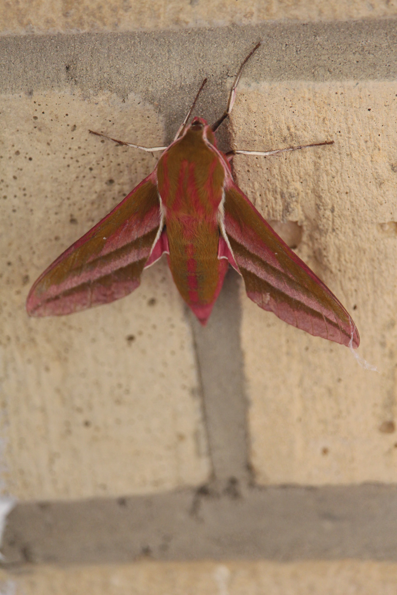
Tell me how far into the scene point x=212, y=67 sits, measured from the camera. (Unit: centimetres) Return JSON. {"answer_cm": 11.2}
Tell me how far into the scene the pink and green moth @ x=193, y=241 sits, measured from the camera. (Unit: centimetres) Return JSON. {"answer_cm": 11.1}
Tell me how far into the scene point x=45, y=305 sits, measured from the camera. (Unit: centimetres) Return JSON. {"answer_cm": 11.4}
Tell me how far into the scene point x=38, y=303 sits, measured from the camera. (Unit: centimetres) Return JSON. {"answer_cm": 11.4}
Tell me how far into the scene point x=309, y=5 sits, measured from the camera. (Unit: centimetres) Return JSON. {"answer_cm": 10.9}
